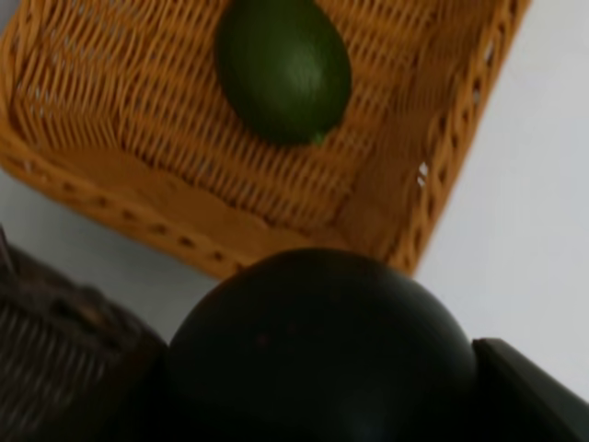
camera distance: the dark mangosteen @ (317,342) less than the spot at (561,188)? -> yes
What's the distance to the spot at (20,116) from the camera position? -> 23.4 cm
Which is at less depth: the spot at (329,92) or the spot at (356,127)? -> the spot at (329,92)
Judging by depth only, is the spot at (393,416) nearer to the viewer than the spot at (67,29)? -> yes
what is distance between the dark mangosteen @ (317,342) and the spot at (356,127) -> 20.8 cm
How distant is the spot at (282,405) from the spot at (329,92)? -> 17.9 cm
